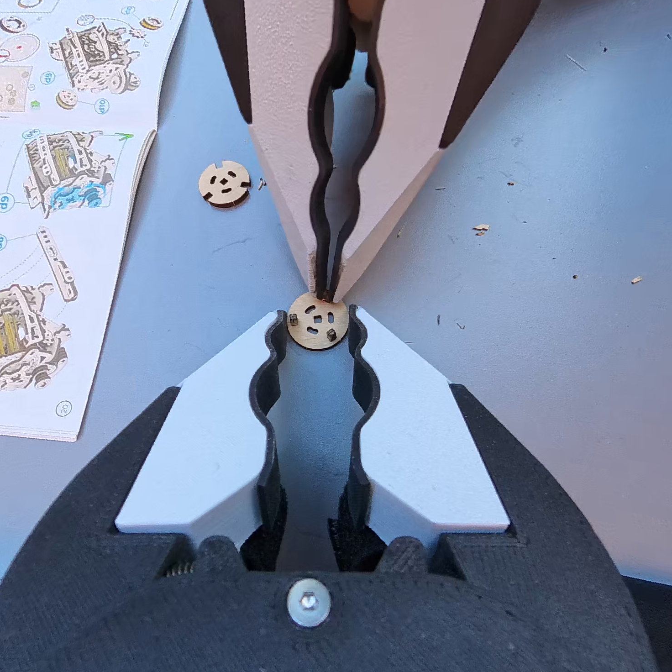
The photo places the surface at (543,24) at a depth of 20.5 cm.
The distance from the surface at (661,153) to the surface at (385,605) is 22.8 cm.
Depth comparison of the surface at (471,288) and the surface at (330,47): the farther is the surface at (471,288).
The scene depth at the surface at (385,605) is 4.9 cm.
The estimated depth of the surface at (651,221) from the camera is 16.9 cm.
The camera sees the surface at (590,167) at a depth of 17.8 cm.
